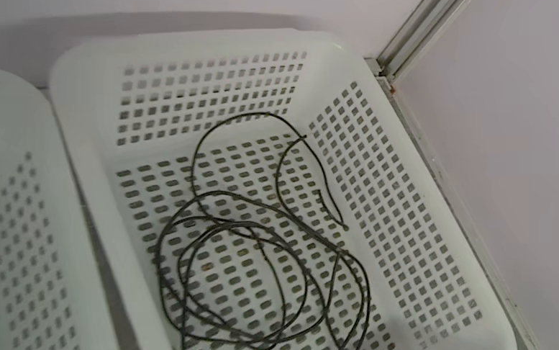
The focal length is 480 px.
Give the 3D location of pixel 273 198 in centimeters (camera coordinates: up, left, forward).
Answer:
(-2.0, 0.1, 49.0)

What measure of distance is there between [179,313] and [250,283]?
0.059 m

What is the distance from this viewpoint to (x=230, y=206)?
474 millimetres

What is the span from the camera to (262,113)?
50.7 cm

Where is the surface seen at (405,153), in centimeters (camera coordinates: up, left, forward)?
(1.9, -11.9, 44.6)

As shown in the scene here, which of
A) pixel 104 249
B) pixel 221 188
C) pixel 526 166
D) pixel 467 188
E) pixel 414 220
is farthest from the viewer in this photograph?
pixel 467 188

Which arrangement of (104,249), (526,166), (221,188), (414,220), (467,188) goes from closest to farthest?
1. (104,249)
2. (414,220)
3. (221,188)
4. (526,166)
5. (467,188)

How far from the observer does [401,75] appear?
67.0 cm

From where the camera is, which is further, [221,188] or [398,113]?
[398,113]

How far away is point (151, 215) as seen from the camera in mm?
446

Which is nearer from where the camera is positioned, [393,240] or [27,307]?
[27,307]

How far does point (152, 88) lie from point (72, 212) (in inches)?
5.48

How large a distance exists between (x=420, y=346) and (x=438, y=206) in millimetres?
128

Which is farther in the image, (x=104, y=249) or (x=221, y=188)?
(x=221, y=188)

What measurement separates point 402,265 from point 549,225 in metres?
0.211

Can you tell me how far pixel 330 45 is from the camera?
48.3cm

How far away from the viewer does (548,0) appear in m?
0.471

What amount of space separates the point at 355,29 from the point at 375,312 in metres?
0.333

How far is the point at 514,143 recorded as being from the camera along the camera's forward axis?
543 mm

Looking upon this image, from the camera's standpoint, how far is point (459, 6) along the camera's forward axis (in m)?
0.566

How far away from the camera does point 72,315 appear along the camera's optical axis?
0.301 m

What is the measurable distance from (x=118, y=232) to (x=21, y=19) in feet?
0.628

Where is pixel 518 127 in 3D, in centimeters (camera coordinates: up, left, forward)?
(5.2, -28.6, 53.4)
